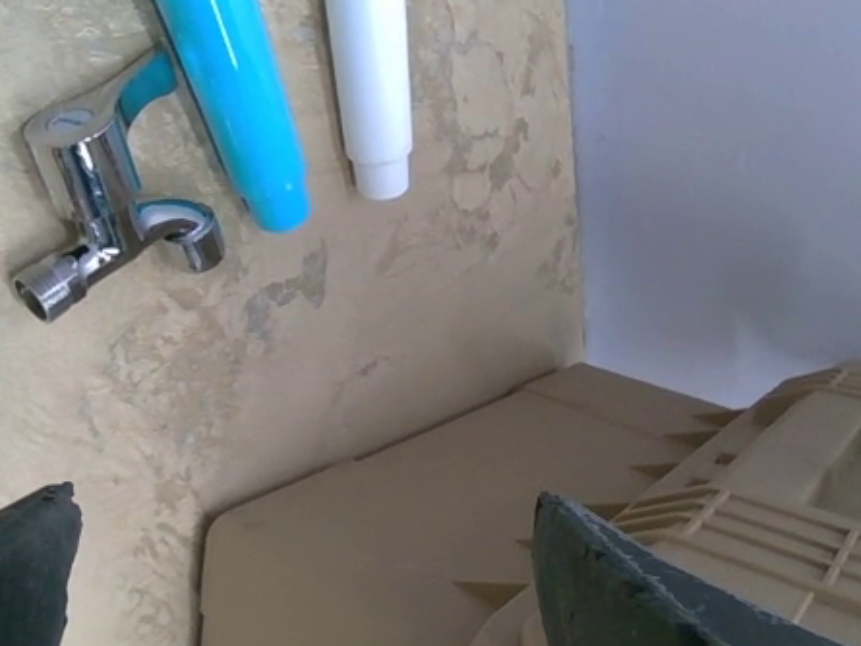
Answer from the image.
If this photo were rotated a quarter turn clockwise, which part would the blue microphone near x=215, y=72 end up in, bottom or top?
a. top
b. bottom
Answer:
a.
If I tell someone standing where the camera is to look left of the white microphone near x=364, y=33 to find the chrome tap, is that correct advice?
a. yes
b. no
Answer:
a.
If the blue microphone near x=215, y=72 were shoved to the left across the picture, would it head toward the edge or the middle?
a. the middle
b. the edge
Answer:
b.
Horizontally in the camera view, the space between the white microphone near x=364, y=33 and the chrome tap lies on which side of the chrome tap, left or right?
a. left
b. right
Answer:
b.
